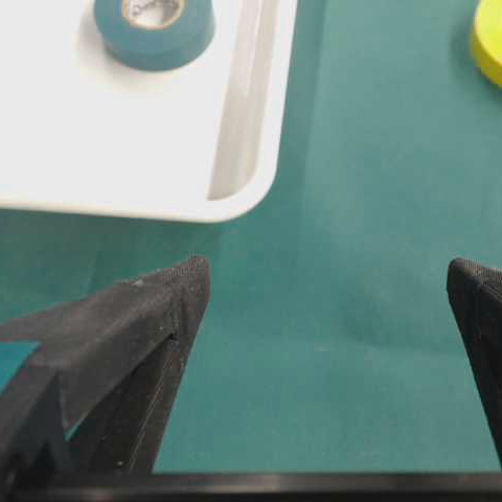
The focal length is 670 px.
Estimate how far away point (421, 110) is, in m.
0.392
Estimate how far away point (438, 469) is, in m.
0.317
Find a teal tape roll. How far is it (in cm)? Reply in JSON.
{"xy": [153, 36], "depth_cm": 38.7}
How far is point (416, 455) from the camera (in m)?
0.320
